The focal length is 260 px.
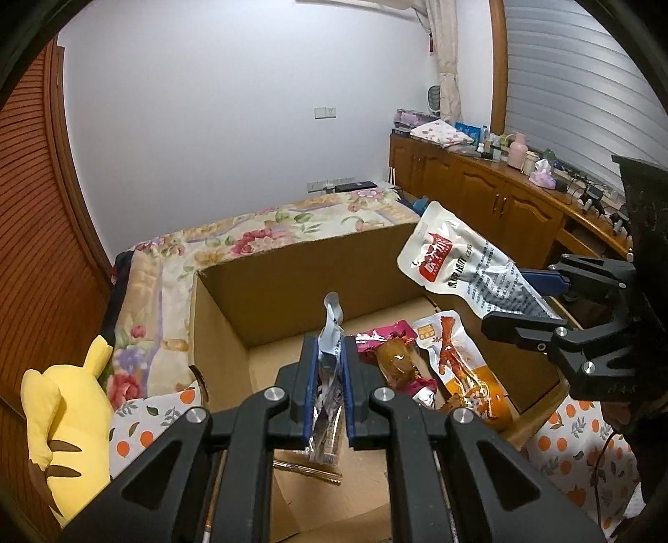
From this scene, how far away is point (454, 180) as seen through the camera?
1.472 metres

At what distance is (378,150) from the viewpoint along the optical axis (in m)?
1.996

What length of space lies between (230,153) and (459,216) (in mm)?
1640

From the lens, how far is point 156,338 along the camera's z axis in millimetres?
565

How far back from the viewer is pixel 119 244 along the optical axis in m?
1.513

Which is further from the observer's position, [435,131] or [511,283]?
[435,131]

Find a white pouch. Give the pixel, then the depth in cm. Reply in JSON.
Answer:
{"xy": [454, 262], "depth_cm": 14.6}

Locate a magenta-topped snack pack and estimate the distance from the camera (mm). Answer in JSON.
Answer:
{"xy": [397, 359], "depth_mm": 248}

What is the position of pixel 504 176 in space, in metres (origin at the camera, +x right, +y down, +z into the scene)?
(0.946, -0.557, 1.098)

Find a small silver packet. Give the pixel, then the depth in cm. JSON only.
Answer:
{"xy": [328, 376], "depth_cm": 11.8}

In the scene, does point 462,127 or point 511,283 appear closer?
point 511,283

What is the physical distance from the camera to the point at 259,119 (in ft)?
4.895

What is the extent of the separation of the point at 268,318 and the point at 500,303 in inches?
8.99

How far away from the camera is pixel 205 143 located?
1.433m

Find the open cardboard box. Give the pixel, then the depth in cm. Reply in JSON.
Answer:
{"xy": [234, 301], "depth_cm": 25.0}

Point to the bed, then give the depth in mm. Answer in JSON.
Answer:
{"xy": [292, 221], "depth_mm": 1130}

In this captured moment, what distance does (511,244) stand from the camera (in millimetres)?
1196

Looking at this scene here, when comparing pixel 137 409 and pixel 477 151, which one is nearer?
pixel 137 409

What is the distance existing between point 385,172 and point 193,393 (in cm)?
228.6

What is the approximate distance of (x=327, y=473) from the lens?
18.0 centimetres

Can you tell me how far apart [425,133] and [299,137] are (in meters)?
0.916

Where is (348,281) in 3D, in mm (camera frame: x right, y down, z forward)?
(18, 4, 290)

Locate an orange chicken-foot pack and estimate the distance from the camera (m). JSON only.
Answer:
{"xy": [459, 368], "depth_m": 0.250}
